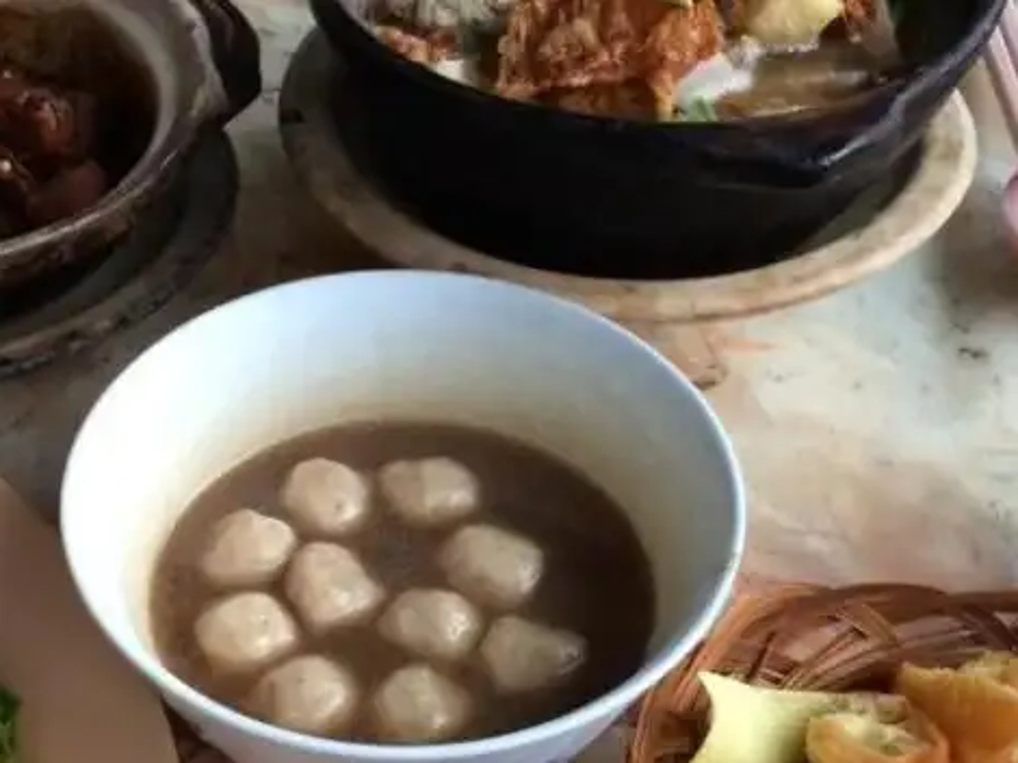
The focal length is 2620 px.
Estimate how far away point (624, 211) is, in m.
0.670
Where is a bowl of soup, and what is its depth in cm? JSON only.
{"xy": [399, 532], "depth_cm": 64.7}
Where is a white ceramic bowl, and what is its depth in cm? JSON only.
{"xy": [432, 382], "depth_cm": 66.8}
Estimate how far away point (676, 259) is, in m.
0.688
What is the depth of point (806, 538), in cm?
68.6
